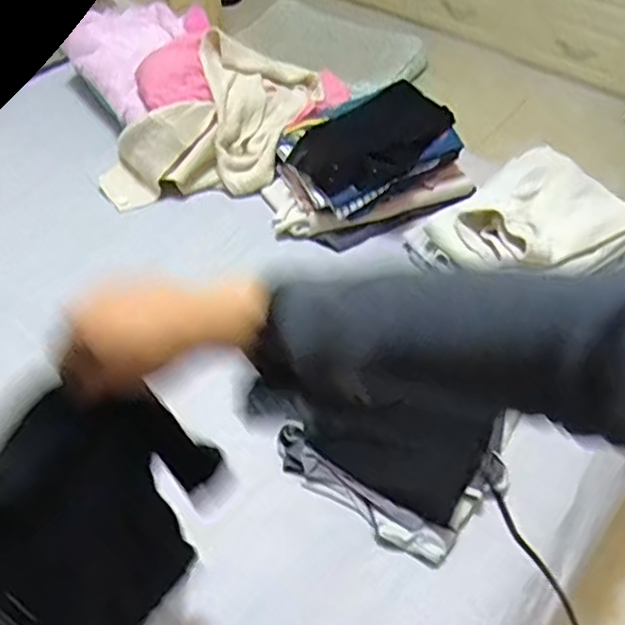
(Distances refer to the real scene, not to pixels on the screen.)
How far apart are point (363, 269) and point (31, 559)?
83.5 cm

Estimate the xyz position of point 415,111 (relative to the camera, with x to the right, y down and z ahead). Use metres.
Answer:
(0.195, -0.381, 1.244)

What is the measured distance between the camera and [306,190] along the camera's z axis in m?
1.232

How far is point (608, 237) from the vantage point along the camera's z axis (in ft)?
3.858

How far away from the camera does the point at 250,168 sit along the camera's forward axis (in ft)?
4.353

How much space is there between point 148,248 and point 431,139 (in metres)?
0.584

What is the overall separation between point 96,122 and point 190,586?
1095 mm

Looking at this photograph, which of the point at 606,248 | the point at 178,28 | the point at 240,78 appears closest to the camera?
the point at 606,248

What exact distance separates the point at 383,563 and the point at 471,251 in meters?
0.555

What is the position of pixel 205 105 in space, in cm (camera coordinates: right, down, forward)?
(-21.2, -41.0, 130.2)

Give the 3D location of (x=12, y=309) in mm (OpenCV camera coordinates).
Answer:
(-527, -6, 1155)

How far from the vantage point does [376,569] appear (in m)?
0.855

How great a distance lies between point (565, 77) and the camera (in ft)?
7.641

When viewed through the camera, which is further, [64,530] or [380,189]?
[380,189]

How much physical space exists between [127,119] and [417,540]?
0.985 m

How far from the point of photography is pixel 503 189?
1270 millimetres

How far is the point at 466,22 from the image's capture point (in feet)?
8.076

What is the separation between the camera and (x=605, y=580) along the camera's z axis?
4.267ft

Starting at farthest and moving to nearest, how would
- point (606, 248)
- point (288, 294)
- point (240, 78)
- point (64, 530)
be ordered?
point (240, 78) → point (606, 248) → point (64, 530) → point (288, 294)

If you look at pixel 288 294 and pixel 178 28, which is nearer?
pixel 288 294

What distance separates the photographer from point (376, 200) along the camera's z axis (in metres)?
1.242

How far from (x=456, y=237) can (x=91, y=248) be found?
2.253 feet
